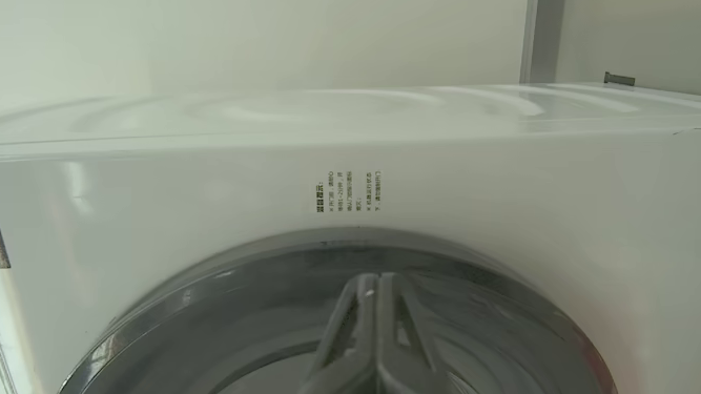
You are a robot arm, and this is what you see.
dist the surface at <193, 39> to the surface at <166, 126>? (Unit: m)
0.550 m

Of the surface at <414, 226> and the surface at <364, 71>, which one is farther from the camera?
the surface at <364, 71>

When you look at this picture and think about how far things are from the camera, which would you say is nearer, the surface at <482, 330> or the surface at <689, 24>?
the surface at <482, 330>

